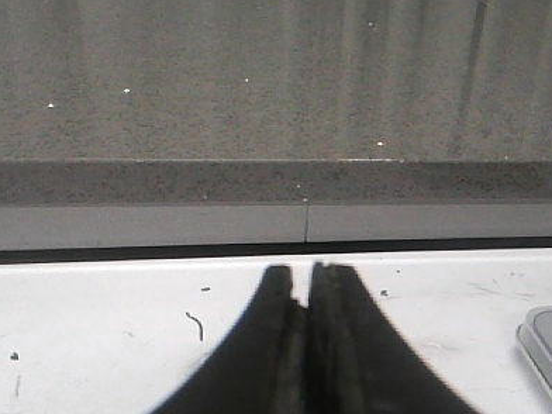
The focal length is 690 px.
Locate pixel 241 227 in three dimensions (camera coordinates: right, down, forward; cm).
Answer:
(-3.0, 1.8, 60.6)

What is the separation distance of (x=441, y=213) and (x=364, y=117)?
120 mm

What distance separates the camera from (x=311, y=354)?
0.109 m

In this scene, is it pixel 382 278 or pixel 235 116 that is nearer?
pixel 382 278

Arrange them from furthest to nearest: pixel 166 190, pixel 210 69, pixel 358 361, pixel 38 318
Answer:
pixel 210 69 → pixel 166 190 → pixel 38 318 → pixel 358 361

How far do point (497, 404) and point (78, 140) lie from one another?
384 millimetres

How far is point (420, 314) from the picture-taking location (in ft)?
1.813

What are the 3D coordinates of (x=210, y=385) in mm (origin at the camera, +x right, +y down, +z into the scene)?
(-8, 21, 83)

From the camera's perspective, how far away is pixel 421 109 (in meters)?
0.684

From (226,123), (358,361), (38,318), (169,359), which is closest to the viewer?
(358,361)

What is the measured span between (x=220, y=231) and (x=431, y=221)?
0.190 m

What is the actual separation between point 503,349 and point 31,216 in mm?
387

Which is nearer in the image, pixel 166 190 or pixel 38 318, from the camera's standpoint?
pixel 38 318

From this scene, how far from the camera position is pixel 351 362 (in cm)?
8.8

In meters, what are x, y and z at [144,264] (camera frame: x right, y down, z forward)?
(-0.112, 0.048, 0.601)

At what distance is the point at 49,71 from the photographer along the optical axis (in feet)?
2.381

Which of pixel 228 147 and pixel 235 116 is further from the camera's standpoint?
pixel 235 116

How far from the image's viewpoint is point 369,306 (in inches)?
4.14

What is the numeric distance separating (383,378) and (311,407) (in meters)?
0.022

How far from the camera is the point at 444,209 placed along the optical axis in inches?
24.25

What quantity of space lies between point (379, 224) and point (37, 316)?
290 mm

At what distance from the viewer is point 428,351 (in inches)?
20.37

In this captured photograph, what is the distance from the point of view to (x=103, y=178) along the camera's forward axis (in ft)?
1.847
